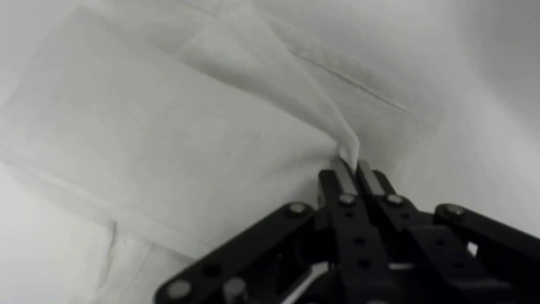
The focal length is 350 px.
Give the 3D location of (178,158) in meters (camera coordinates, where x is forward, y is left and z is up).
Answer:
(0.176, 0.045, -0.003)

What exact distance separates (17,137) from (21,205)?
1.64 inches

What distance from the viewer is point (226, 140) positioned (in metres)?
0.176

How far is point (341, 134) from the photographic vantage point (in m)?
0.173

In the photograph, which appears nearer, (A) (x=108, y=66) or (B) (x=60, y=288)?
(A) (x=108, y=66)

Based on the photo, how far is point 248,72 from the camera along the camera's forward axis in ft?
0.563

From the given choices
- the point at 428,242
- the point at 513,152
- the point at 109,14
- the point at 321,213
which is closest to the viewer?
the point at 428,242

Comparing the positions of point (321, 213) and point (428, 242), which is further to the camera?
point (321, 213)

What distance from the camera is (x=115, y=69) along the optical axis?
0.560ft

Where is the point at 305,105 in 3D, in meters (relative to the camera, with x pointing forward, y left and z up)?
(0.173, -0.018, 0.023)

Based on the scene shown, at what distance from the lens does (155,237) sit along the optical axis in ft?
0.589

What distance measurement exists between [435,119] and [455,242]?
117 millimetres

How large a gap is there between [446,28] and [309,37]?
3.02 inches

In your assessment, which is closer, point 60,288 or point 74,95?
point 74,95

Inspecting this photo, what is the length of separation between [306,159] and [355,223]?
0.068 meters

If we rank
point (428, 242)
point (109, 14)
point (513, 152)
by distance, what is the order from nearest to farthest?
point (428, 242) < point (109, 14) < point (513, 152)

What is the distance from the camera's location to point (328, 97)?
0.575 feet

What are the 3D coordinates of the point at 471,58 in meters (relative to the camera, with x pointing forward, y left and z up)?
(0.190, -0.112, 0.052)

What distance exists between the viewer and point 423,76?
19.2 centimetres

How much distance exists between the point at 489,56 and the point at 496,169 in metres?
0.068

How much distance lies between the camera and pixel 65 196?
0.180 m

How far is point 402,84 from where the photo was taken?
192 millimetres

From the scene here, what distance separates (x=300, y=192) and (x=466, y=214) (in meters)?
0.080
